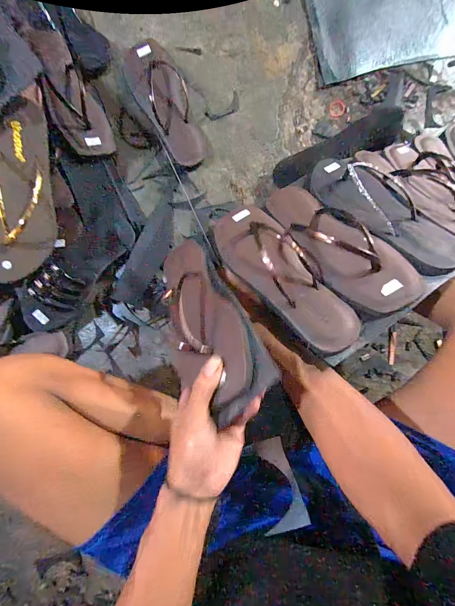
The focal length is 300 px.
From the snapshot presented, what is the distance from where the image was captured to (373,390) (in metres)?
0.536

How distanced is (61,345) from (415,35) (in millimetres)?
873

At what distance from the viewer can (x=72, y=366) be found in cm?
37.0

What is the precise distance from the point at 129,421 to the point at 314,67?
0.686 m

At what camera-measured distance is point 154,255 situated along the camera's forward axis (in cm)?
55.2

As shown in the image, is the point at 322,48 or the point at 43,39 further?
the point at 322,48

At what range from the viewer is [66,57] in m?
0.514

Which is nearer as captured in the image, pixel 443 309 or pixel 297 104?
pixel 443 309

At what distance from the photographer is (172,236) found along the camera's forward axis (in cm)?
55.7

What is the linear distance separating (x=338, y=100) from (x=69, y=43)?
0.493 meters

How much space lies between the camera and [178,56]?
560 millimetres

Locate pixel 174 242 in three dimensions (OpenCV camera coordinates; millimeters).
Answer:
(-99, -113, 556)

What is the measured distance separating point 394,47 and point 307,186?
0.391 metres

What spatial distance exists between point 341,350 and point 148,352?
0.347 meters

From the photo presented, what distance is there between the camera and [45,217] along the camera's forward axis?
45.9 centimetres

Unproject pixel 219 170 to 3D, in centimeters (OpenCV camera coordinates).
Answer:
(-1.5, -24.8, 56.2)

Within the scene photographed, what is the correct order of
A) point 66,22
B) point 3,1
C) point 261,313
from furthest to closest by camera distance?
point 66,22 → point 3,1 → point 261,313

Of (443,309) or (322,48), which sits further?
(322,48)

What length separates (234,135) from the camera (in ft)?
1.857

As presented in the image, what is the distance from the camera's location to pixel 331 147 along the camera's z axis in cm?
53.2

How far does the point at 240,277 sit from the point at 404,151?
38.9 centimetres

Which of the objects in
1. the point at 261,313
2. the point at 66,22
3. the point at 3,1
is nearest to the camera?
the point at 261,313

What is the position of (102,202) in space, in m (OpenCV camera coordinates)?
(-0.220, -0.177, 0.529)
